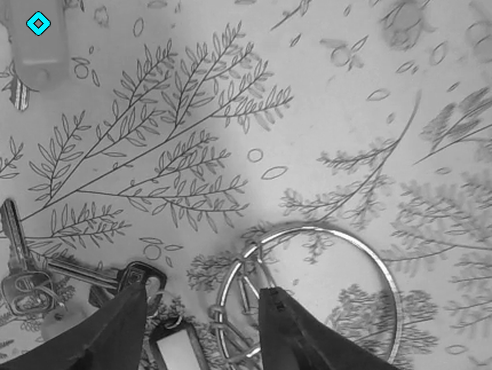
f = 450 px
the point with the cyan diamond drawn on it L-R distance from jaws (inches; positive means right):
-3
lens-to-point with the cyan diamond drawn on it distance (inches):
7
